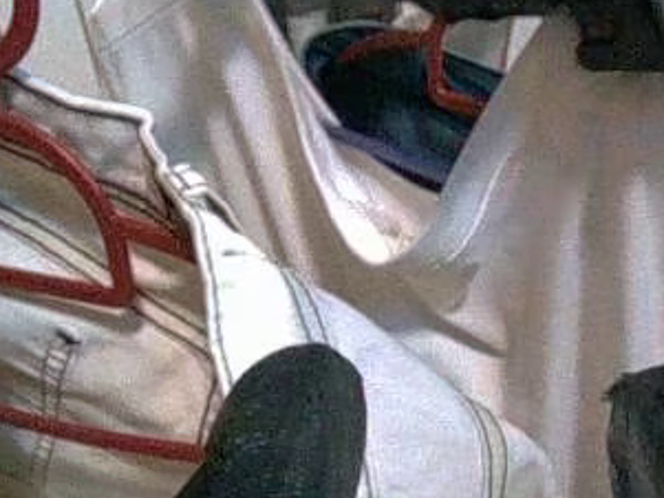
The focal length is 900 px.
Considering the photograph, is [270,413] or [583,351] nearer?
[270,413]

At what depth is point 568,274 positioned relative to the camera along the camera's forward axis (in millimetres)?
305

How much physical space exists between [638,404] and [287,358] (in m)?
0.04

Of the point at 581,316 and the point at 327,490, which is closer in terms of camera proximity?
the point at 327,490

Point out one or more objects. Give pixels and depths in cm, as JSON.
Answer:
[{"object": "white stitched jacket", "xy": [133, 373], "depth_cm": 28.9}]

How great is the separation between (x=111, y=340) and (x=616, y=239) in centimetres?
16.6

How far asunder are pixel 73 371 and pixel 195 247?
62 millimetres

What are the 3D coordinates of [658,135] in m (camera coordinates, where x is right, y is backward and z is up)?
(0.101, -0.275, 0.035)

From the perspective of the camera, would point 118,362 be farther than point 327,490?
Yes

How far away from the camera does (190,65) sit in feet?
1.21

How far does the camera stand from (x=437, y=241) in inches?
12.33

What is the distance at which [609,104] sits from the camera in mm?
278

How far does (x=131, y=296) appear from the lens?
0.939 ft

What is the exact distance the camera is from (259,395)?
8.5 centimetres

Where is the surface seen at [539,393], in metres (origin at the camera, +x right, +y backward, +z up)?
(0.076, -0.323, -0.053)

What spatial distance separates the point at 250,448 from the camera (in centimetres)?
7.6

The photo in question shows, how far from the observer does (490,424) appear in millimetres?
288

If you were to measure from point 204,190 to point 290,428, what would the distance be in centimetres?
19.7
